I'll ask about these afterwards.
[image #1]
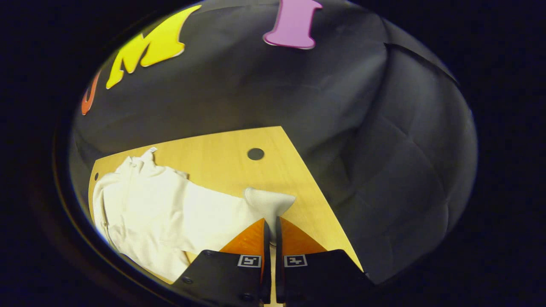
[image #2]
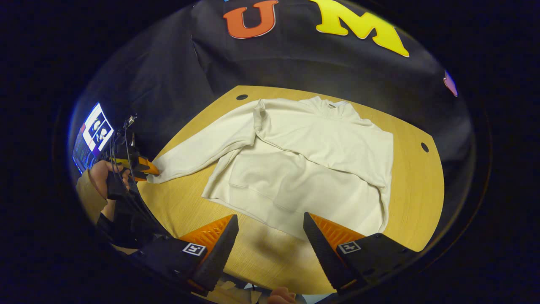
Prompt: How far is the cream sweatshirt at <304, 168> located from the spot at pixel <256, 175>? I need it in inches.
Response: 4.2 inches

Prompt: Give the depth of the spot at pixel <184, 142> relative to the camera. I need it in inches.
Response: 16.8 inches

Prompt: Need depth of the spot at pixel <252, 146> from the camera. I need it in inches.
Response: 14.5 inches

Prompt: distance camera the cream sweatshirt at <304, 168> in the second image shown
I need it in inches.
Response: 11.7 inches

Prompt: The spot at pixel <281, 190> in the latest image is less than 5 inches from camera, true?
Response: No

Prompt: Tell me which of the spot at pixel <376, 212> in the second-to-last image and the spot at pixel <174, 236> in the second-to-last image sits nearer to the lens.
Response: The spot at pixel <174, 236> in the second-to-last image

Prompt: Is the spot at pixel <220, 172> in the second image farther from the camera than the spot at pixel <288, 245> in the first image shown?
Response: Yes

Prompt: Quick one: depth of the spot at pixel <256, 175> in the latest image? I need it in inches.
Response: 11.0 inches

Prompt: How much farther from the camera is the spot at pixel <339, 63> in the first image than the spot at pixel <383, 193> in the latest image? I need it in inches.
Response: 5.6 inches

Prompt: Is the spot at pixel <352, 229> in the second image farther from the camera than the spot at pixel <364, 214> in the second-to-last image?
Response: No

